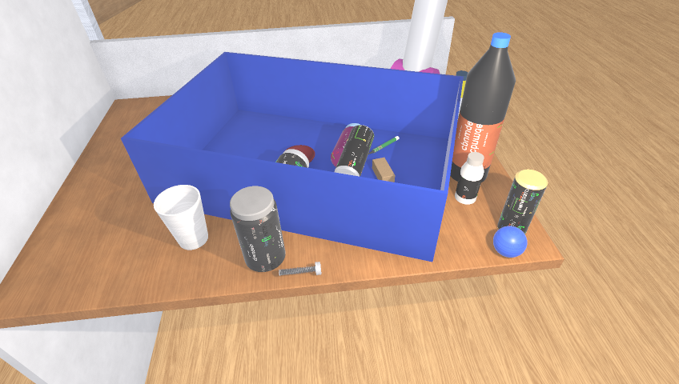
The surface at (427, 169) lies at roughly 35.7 inches from the camera.
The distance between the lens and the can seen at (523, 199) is 26.9 inches.
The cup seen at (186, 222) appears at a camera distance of 27.2 inches.
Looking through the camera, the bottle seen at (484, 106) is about 29.0 inches away.
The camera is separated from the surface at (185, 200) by 29.4 inches.
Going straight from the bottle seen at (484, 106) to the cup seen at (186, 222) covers 23.0 inches.
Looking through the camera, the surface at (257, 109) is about 43.4 inches away.
